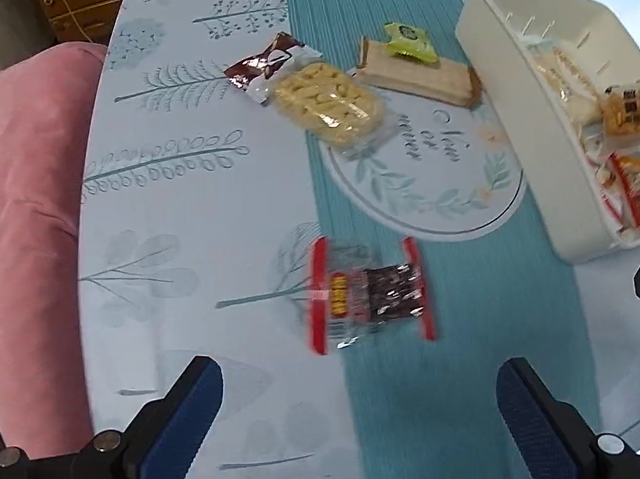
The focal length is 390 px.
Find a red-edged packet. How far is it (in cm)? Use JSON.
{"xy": [373, 295], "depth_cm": 28.4}
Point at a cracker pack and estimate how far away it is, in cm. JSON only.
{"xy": [325, 103], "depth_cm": 30.6}
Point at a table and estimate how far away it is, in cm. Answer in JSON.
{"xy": [205, 223], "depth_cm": 29.2}
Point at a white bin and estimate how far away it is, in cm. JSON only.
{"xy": [531, 108], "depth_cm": 30.9}
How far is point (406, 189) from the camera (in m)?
0.33
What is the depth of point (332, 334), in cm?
28.4
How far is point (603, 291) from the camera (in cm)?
33.7
